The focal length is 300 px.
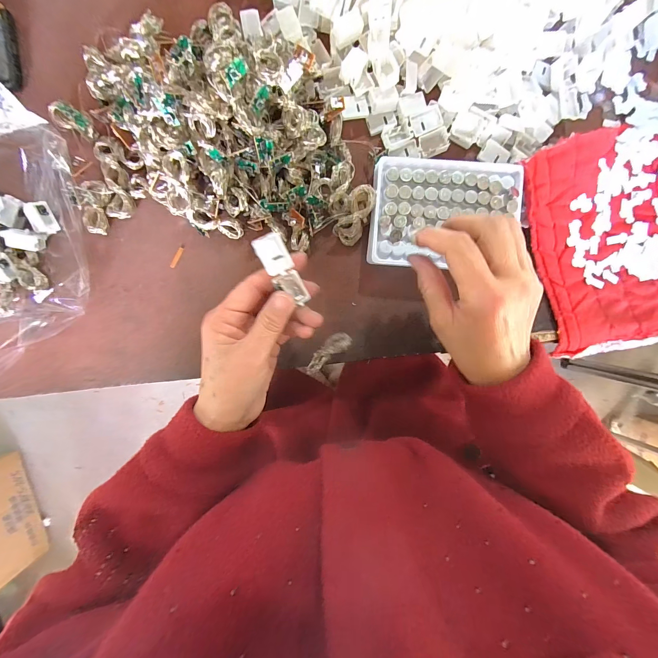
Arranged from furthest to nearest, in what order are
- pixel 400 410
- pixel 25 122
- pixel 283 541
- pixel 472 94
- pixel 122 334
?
pixel 400 410 > pixel 122 334 > pixel 472 94 > pixel 25 122 > pixel 283 541

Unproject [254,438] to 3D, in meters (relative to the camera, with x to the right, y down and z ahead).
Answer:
(-0.087, 0.128, 0.352)

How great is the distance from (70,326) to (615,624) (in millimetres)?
458

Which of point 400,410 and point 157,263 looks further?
point 400,410

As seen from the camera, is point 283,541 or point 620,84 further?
point 620,84

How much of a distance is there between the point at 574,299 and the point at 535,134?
0.533ft

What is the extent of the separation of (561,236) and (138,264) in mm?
421

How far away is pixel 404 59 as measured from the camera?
27.0cm

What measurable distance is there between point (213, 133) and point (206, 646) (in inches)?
13.48

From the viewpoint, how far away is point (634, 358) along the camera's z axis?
1.070 meters

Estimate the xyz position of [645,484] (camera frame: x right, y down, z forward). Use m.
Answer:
(0.701, 0.344, 0.666)

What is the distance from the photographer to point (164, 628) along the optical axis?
14.4 centimetres

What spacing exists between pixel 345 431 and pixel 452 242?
0.237m

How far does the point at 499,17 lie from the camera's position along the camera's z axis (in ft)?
0.867

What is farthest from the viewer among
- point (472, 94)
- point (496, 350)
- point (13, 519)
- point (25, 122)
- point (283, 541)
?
point (13, 519)

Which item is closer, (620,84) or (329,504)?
(329,504)

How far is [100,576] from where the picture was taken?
0.217 meters

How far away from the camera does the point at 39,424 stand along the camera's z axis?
1.052 meters

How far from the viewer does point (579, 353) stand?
0.310 metres

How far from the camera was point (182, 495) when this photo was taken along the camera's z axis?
8.85 inches

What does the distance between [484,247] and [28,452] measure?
59.01 inches

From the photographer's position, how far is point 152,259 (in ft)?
1.003

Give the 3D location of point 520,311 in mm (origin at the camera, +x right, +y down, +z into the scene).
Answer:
(128, -11, 200)
